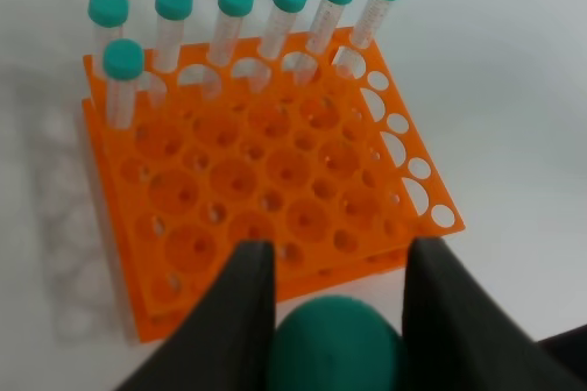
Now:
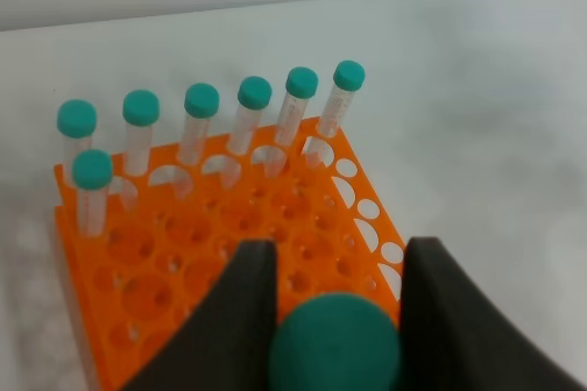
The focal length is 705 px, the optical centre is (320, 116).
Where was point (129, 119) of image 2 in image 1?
[162, 12]
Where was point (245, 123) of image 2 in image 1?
[277, 27]
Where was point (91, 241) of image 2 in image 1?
[119, 133]
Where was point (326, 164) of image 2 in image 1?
[357, 76]
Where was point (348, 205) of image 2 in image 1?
[376, 119]
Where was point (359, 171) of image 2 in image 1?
[390, 85]
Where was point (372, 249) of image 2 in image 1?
[398, 164]
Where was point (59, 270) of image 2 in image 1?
[86, 161]
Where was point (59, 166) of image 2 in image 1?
[89, 57]
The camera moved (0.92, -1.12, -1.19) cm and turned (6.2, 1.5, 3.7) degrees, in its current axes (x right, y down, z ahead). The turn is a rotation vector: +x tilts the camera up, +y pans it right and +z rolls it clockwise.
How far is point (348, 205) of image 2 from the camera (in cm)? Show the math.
Match in image 1: (376, 119)
Lens distortion: small
Corrected for the turn = (376, 119) rotated by (-6.2, -1.5, -3.7) degrees = (360, 192)
Disparity in y = 192 - 205 = -13 px
Pixels from centre = 192 - 116 = 76 px
Depth = (focal length × move down - pixels from centre × move ahead) / disparity = (705 × (-1.12) - 76 × (-1.19)) / (-13) = (-789.6 - (-90.44)) / (-13) = -699.16 / (-13) = 53.8 cm
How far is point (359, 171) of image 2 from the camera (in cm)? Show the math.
Match in image 1: (390, 85)
Lens distortion: small
Corrected for the turn = (390, 85) rotated by (-6.2, -1.5, -3.7) degrees = (372, 157)
Disparity in y = 157 - 171 = -14 px
Pixels from centre = 157 - 116 = 41 px
Depth = (focal length × move down - pixels from centre × move ahead) / disparity = (705 × (-1.12) - 41 × (-1.19)) / (-14) = (-789.6 - (-48.79)) / (-14) = -740.81 / (-14) = 52.9 cm
